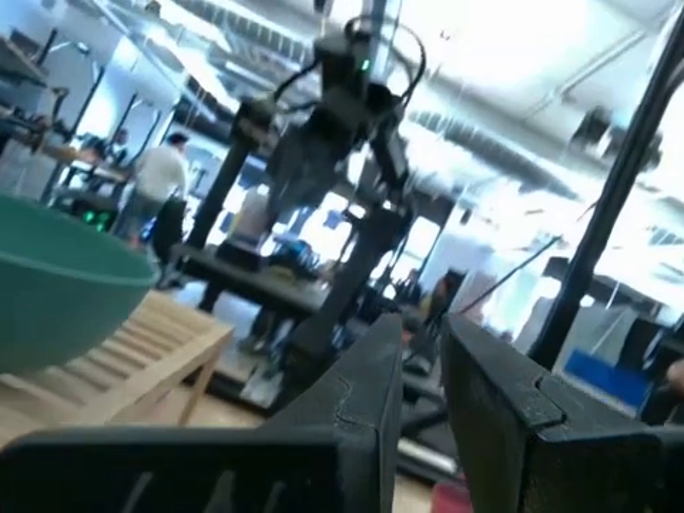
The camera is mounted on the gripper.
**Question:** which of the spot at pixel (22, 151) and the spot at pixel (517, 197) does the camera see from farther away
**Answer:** the spot at pixel (517, 197)

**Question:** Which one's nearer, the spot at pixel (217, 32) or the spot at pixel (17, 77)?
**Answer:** the spot at pixel (17, 77)

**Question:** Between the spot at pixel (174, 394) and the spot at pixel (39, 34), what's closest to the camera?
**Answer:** the spot at pixel (174, 394)

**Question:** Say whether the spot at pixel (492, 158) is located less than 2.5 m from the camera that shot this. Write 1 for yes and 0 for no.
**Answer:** 0

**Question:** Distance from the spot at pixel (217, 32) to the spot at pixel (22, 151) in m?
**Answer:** 1.90 m

